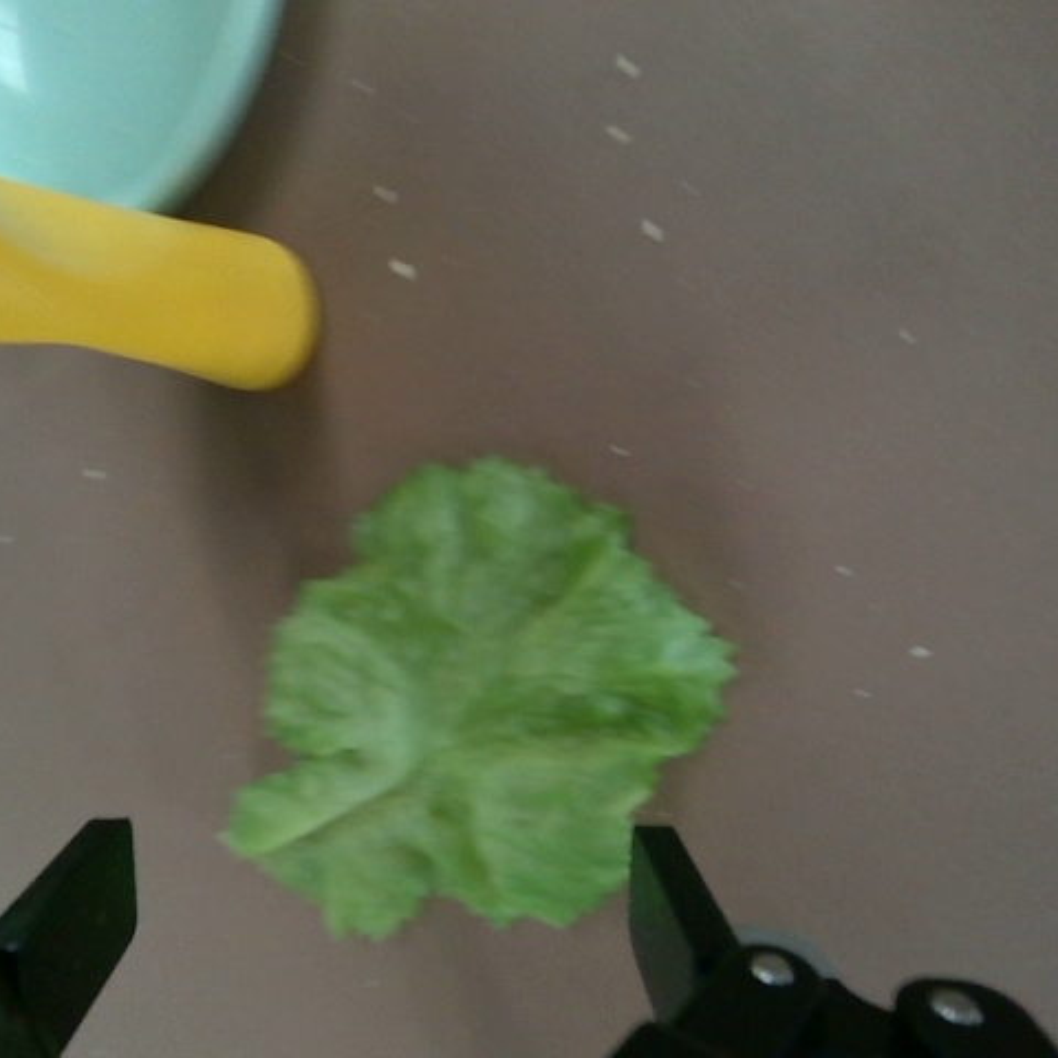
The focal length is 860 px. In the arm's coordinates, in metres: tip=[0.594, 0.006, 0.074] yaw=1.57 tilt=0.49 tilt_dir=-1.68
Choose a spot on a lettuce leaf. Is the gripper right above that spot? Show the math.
Lettuce leaf: at (488, 688)
Where the gripper would land: (523, 745)
Gap right in the picture ~ -0.010 m
Gap up in the picture ~ 0.013 m
Picture right, in the arm's axes = (cos(yaw), sin(yaw)) = (cos(1.57), sin(1.57)) = (0.001, 1.000)
Picture up, in the arm's axes = (-sin(yaw), cos(yaw)) = (-1.000, 0.001)
Move = gap right * picture right + gap up * picture up = -0.010 * (0.001, 1.000) + 0.013 * (-1.000, 0.001) = (-0.013, -0.010) m
Target = tip + move = (0.594, 0.006) + (-0.013, -0.010) = (0.581, -0.004) m
Distance to move = sqrt((-0.013)**2 + (-0.010)**2) = 0.016 m
Lined up (within 0.02 m)? 0.016 < 0.02, so yes
